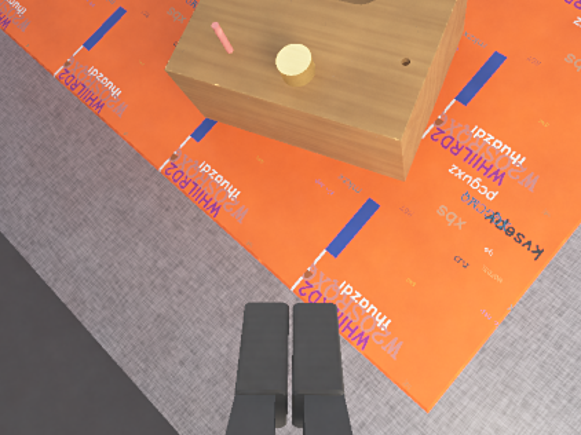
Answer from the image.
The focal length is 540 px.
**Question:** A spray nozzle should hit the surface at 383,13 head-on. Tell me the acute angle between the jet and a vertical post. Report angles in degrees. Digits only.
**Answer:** 0

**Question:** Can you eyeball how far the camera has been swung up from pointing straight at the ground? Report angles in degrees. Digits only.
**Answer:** 21

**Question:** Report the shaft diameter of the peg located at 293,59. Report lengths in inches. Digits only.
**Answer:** 0.9

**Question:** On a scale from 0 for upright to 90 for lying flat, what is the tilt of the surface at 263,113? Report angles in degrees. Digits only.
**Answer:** 0

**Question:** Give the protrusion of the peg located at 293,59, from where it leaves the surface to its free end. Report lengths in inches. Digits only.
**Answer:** 0.6

